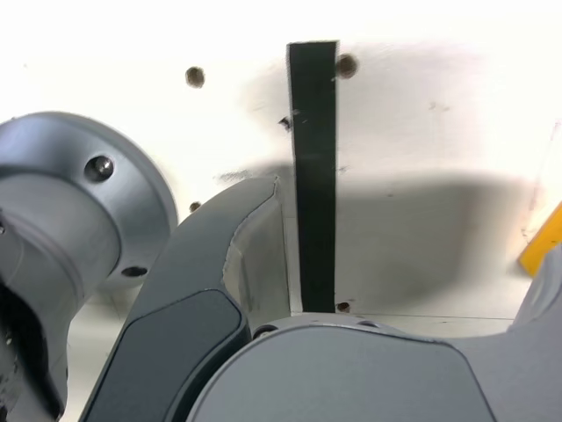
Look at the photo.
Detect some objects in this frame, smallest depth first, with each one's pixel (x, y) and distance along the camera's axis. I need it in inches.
1. dark green strip: [312, 66]; 5.5 in
2. yellow block: [550, 235]; 6.5 in

